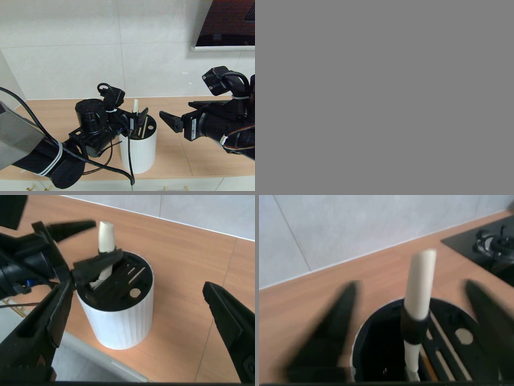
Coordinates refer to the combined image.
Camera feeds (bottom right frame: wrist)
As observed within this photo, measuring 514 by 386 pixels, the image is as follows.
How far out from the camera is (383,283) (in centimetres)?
51.4

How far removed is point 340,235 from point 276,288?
0.251 metres

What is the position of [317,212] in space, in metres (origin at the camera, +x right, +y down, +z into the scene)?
(-0.189, -0.215, 0.491)

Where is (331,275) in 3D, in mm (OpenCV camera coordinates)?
(-174, -50, 565)

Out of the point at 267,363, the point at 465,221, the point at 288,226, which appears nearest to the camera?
the point at 267,363

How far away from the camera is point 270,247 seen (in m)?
0.491

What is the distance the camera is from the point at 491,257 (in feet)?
1.844

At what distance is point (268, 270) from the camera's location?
52.5 centimetres

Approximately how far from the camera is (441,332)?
170 millimetres

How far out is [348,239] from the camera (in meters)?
0.579

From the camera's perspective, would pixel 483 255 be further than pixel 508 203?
No

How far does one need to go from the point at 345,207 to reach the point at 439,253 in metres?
0.341

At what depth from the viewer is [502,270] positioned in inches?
20.28

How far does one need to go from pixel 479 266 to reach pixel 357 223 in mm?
417

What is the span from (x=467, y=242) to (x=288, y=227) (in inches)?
23.44

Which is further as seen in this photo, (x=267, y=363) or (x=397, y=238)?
(x=397, y=238)

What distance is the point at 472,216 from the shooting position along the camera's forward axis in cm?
78.5
